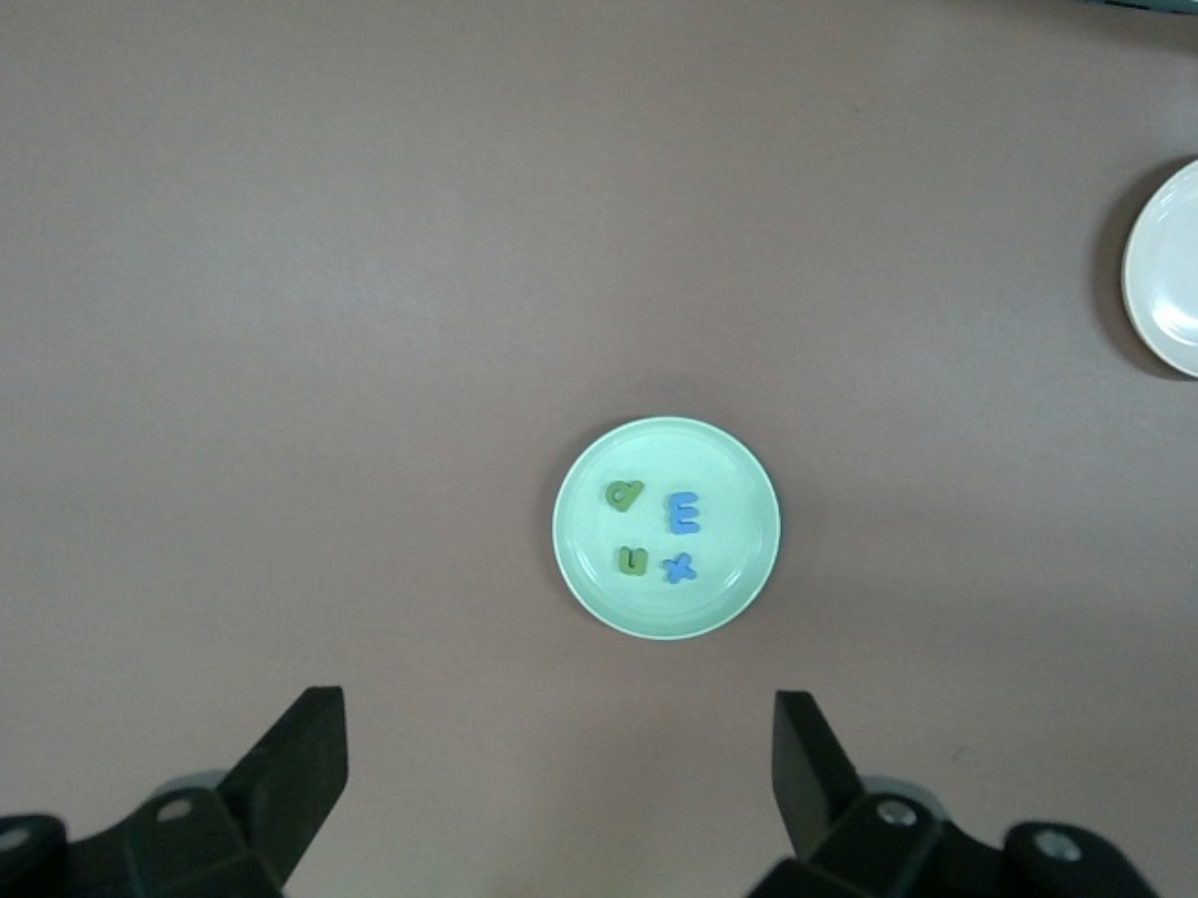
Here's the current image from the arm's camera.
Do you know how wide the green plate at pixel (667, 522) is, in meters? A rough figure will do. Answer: Probably around 0.20 m.
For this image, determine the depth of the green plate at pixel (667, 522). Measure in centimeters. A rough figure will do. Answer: The green plate at pixel (667, 522) sits about 66 cm away.
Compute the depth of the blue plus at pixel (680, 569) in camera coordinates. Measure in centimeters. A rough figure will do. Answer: Maybe 66 cm.
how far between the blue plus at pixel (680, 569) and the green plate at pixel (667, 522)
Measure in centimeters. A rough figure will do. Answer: About 4 cm apart.
